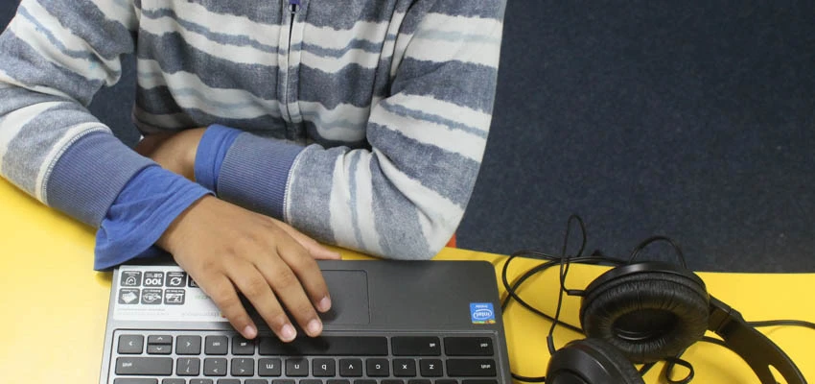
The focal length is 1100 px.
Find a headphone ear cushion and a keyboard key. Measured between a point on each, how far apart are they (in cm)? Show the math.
Headphone ear cushion: at (646, 314), depth ≈ 76.8 cm
Keyboard key: at (325, 347), depth ≈ 75.6 cm
Difference in the image plane ≈ 22.5 cm
Depth difference = 76.8 - 75.6 = 1.2 cm
Total distance = √(difference in the image plane² + depth difference²) = √(22.5² + 1.2²) = 22.5 cm
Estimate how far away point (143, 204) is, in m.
0.805
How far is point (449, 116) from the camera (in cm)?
83.9
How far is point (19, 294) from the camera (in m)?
0.770
